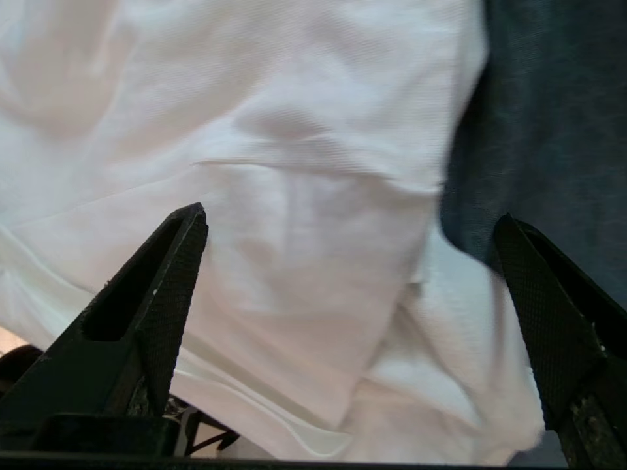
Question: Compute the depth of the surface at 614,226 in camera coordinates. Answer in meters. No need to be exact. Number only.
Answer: 0.12

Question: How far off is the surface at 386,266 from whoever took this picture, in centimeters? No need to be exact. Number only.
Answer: 11

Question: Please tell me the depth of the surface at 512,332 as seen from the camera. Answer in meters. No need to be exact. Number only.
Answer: 0.12

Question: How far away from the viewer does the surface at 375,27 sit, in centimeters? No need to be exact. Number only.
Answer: 10

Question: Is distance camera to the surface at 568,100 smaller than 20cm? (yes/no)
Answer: Yes.

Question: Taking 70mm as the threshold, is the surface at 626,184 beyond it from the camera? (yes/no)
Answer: Yes.

